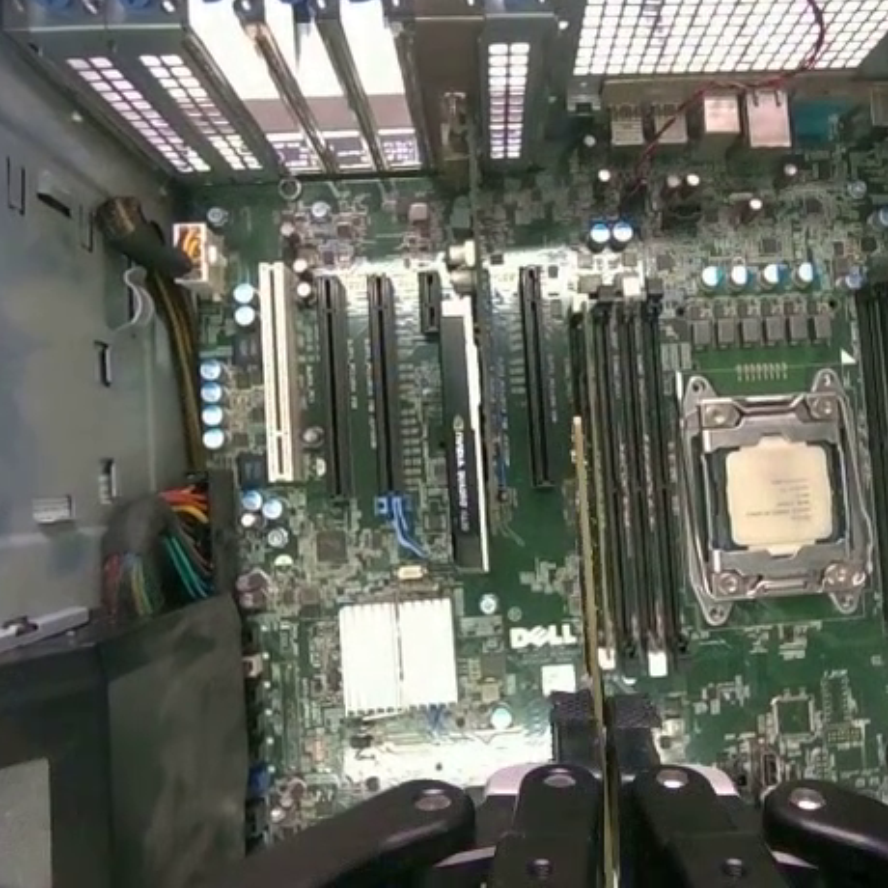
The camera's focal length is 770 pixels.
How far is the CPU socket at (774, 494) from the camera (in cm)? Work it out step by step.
Physical size ≈ 8.2 cm
Endpoints: (765, 397), (785, 594)
Size in pixels = √((785 − 765)² + (594 − 397)²) = 198 px
Distance = focal length × physical size / size in pixels = 770 × 8.2 / 198 = 31.9 cm
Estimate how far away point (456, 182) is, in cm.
30.9
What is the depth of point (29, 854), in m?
0.173
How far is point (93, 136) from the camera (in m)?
0.248
